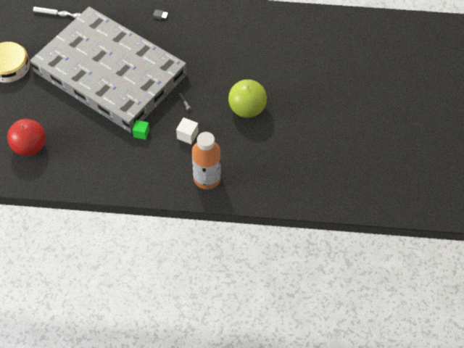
What is the distance between the camera and the cube @ <187, 130>?
Answer:
1.55 metres.
Which sits closer to the camera, the box @ <109, 68> or the point at <155, 235>, in this frame?
Answer:
The box @ <109, 68>.
Determine whether the point at <446, 15> is positioned at a distance of less than 2.6 metres from the camera. Return a boolean.
Answer:
True
